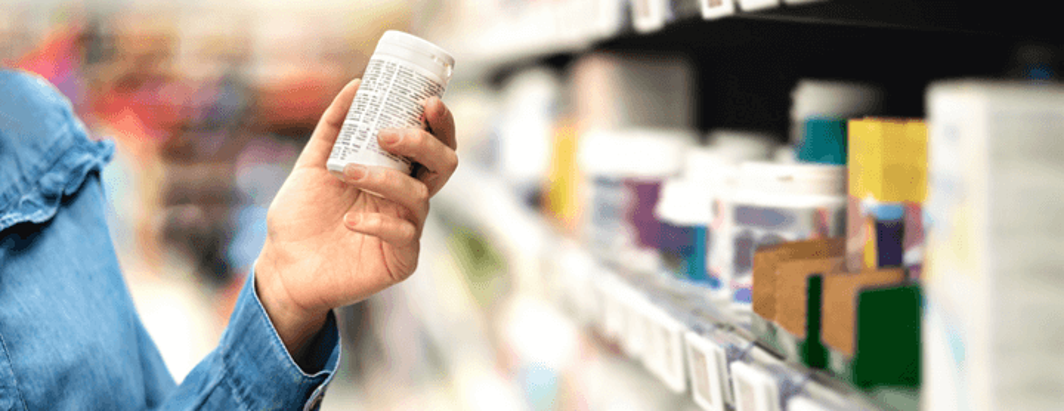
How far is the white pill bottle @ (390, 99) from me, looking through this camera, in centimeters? about 64.8 cm
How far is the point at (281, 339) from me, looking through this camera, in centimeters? about 75.3 cm
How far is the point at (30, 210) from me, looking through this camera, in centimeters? about 71.5 cm
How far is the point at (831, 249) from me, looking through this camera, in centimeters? about 60.4 cm
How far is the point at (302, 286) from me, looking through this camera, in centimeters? about 72.9 cm
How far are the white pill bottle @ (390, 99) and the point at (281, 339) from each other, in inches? about 8.2 in
